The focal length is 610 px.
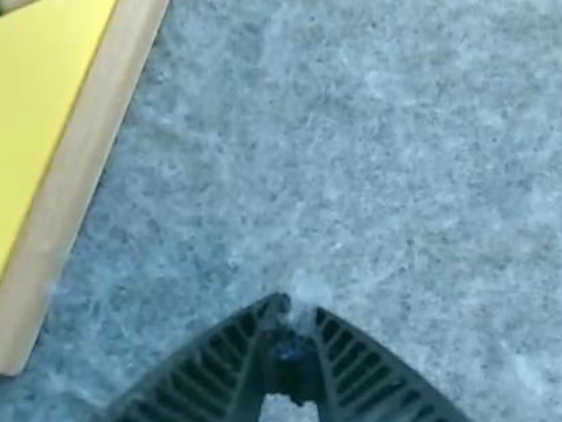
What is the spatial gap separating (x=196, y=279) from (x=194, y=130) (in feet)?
0.133

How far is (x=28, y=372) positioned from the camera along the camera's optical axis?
15.1 cm

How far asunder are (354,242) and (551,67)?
79mm

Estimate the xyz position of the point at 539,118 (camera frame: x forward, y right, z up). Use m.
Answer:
(0.168, 0.073, 0.026)

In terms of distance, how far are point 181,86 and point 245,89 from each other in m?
0.017

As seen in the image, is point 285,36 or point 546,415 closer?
point 546,415

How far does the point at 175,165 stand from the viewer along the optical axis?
165 mm

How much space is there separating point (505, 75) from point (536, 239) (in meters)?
0.049

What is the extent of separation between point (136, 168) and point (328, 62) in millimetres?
61

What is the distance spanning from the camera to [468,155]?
16.6 cm

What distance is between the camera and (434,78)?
0.564ft

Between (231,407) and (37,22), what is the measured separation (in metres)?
0.117

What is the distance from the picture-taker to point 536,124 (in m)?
0.168

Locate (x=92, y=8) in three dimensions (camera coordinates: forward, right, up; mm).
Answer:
(166, -49, 53)

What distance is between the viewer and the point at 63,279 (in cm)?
15.8

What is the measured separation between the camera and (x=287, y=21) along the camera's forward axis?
0.177m

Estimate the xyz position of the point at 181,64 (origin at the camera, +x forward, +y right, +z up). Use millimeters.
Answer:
(173, -28, 41)

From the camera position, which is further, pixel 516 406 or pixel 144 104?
pixel 144 104

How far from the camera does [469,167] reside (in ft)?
0.540

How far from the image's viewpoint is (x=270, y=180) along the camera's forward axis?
0.538ft
